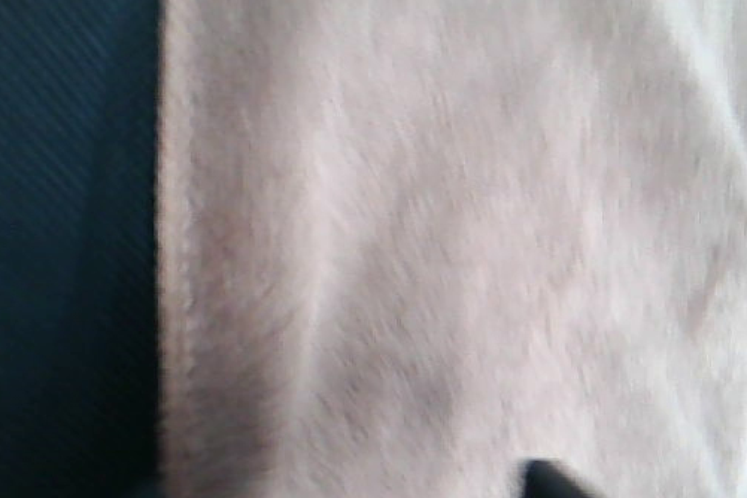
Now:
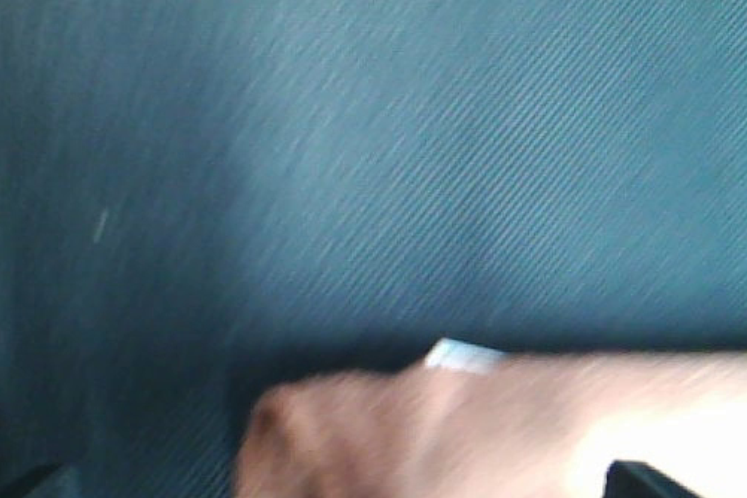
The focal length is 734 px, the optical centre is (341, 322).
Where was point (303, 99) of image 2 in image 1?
out of view
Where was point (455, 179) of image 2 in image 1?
out of view
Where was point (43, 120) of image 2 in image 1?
out of view
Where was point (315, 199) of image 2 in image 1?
out of view
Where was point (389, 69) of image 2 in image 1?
out of view
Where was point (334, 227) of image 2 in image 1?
out of view
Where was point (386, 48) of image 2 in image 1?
out of view
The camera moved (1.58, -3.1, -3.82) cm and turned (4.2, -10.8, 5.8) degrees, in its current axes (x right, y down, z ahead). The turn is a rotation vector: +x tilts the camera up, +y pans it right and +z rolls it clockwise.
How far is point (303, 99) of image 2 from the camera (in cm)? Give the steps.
Same point in image 1: out of view, so can't triangulate
Depth by eye ≈ 15.4 cm
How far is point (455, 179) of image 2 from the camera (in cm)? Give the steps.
Same point in image 1: out of view, so can't triangulate
Depth by eye ≈ 16.8 cm
